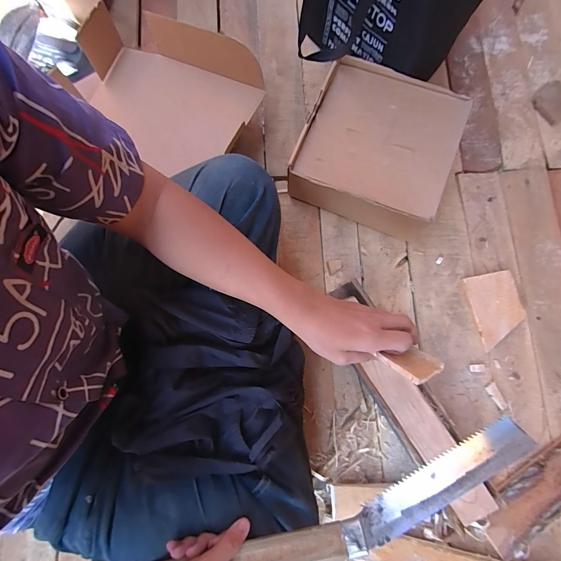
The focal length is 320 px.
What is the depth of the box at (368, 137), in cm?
60.7
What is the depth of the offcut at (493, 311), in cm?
59.9
